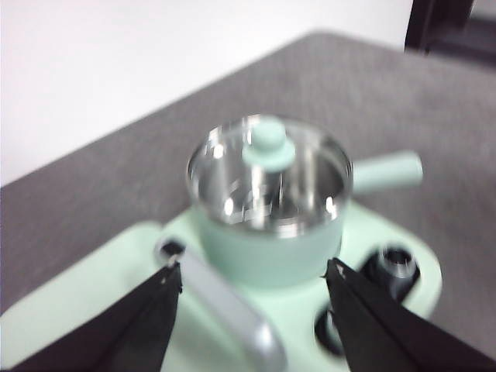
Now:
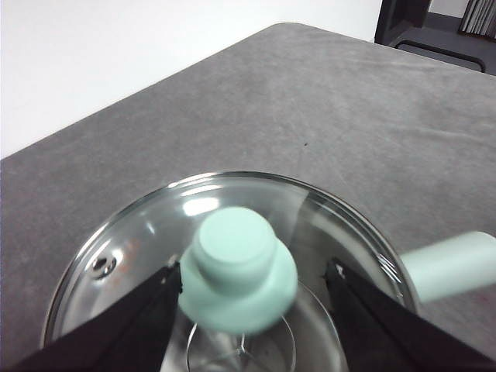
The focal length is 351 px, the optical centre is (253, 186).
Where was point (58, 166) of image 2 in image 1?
[152, 135]
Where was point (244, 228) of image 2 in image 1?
[271, 126]
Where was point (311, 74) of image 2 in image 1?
[335, 73]
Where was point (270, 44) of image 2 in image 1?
[304, 50]
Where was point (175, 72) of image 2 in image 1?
[230, 73]
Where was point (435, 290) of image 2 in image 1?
[376, 179]
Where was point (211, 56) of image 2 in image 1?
[257, 61]
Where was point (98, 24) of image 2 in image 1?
[179, 38]
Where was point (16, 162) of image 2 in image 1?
[124, 132]
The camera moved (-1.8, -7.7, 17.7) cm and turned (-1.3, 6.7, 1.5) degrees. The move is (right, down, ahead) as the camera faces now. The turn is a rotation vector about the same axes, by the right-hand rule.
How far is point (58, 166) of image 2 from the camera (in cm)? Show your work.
Match in image 1: (152, 135)
Lens distortion: small
Corrected for the turn = (152, 135) rotated by (1.3, -6.7, -1.5) degrees = (104, 128)
Shift in x = 104 - 58 = 46 px
Pixels from centre = 104 - 253 = -149 px
Depth = (focal length × move right - pixels from centre × move ahead) / shift = (351 × (-1.8) - (-149) × 17.7) / 46 = (-631.8 - (-2637.3)) / 46 = 2005.5 / 46 = 43.6 cm
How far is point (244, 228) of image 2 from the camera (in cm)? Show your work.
Match in image 1: (271, 126)
Lens distortion: small
Corrected for the turn = (271, 126) rotated by (1.3, -6.7, -1.5) degrees = (228, 118)
Shift in y = 118 - 228 = -110 px
Pixels from centre = 118 - 186 = -68 px
Depth = (focal length × move down - pixels from centre × move ahead) / shift = (351 × (-7.7) - (-68) × 17.7) / (-110) = (-2702.7 - (-1203.6)) / (-110) = -1499.1 / (-110) = 13.6 cm
